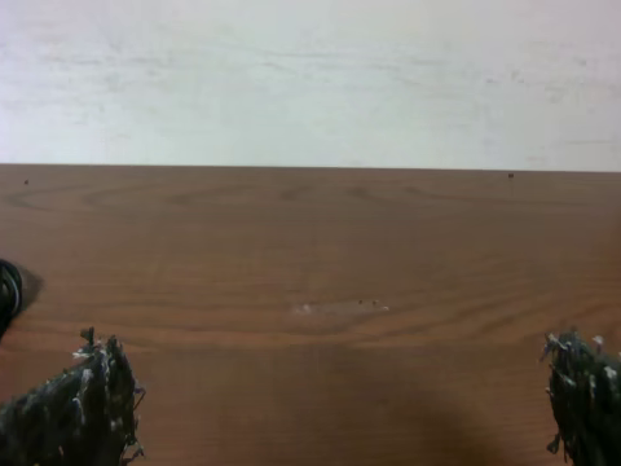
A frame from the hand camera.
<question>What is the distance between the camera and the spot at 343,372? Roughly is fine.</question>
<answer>About 30 centimetres.</answer>
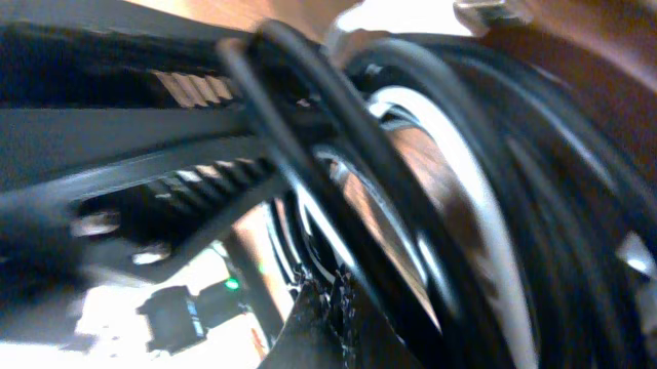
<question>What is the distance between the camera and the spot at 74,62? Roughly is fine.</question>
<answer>About 9 centimetres.</answer>
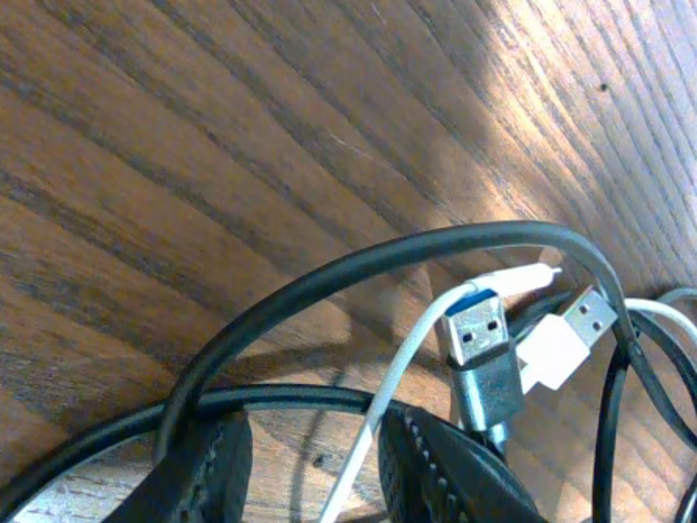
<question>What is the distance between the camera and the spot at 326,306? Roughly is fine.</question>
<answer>About 10 centimetres.</answer>
